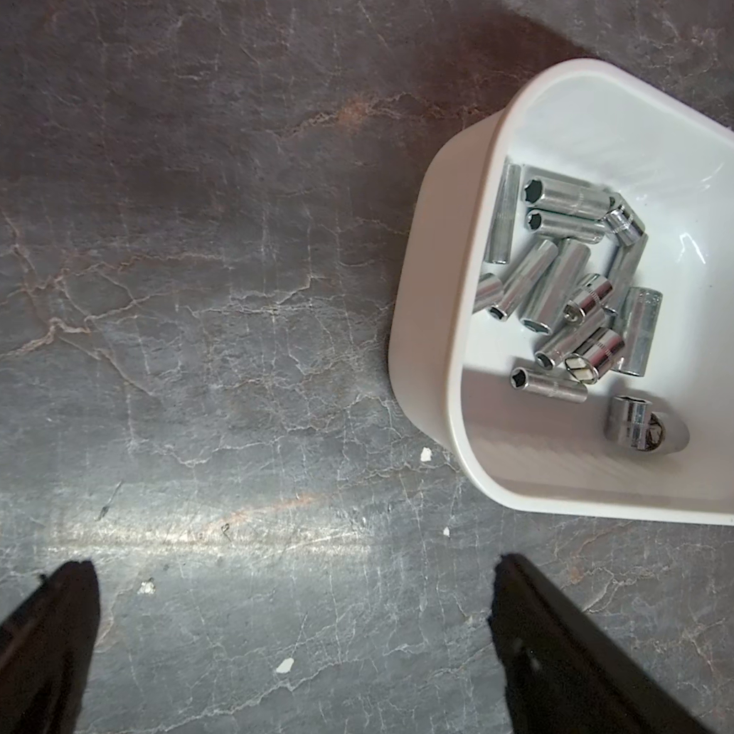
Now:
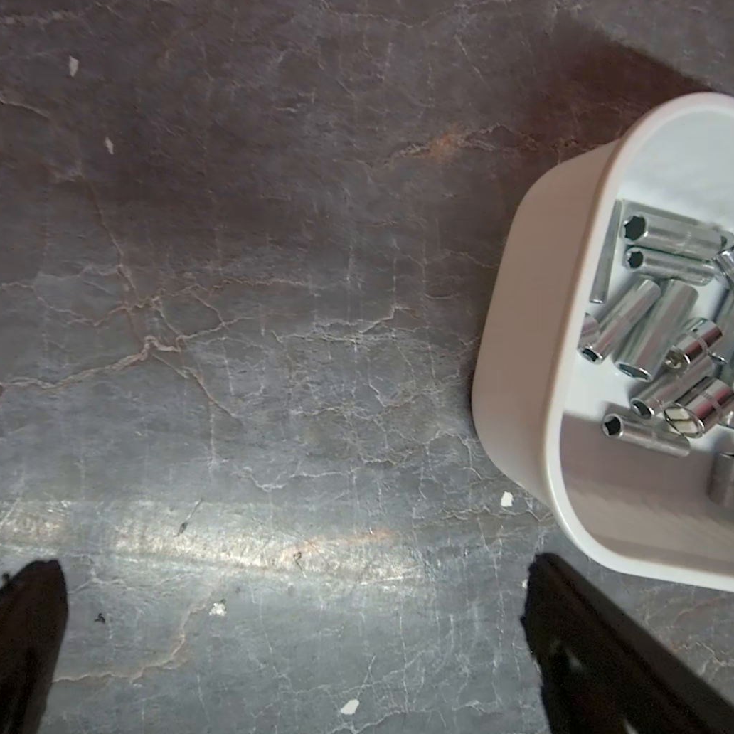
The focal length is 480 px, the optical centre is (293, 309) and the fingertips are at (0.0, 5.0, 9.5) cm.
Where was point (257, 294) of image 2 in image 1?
[168, 270]
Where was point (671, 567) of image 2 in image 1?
[575, 503]
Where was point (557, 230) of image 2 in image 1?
[455, 195]
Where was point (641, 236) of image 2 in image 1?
[539, 199]
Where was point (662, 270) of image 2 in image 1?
[559, 230]
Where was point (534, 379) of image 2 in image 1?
[437, 341]
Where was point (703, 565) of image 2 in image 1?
[601, 498]
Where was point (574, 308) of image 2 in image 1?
[469, 270]
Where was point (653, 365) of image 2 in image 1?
[553, 319]
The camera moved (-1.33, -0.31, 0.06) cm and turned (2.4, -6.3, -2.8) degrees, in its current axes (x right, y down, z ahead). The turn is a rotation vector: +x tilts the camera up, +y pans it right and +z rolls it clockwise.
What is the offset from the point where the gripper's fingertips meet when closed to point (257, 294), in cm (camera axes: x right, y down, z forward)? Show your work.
Same point in image 1: (168, 270)
Lens distortion: small
Corrected for the turn = (168, 270) rotated by (-2.4, 6.3, 2.8) degrees = (225, 286)
Parallax in x = 225 - 257 = -32 px
Pixels from centre = 225 - 293 = -68 px
Depth = (focal length * move right - pixels from centre * move ahead) / parallax = (480 * (-1.33) - (-68) * 0.06) / (-32) = (-638.4 - (-4.08)) / (-32) = -634.32 / (-32) = 19.8 cm
Right of the camera = (x - centre x) * depth / focal length = (257 - 293) * 19.8 / 480 = -1.5 cm
Down from the camera = (y - centre y) * depth / focal length = (294 - 309) * 19.8 / 480 = -0.6 cm
From the fingertips = (right, down, depth) - fingertips = (-1.5, -0.6, 19.8) - (0.0, 5.0, 9.5) = (-1.5, -5.6, 10.3) cm
Would the fingertips close on that exact spot? no
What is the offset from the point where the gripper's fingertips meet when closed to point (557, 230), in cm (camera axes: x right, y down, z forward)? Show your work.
Same point in image 1: (455, 195)
Lens distortion: small
Corrected for the turn = (455, 195) rotated by (-2.4, 6.3, 2.8) degrees = (520, 221)
Parallax in x = 520 - 557 = -37 px
Pixels from centre = 520 - 293 = 227 px
Depth = (focal length * move right - pixels from centre * move ahead) / parallax = (480 * (-1.33) - 227 * 0.06) / (-37) = (-638.4 - 13.62) / (-37) = -652.02 / (-37) = 17.6 cm
Right of the camera ~ 9.7 cm
Down from the camera ~ -2.7 cm
From the fingertips = (right, down, depth) - fingertips = (9.7, -2.7, 17.6) - (0.0, 5.0, 9.5) = (9.7, -7.7, 8.1) cm
Would the fingertips close on that exact spot? no
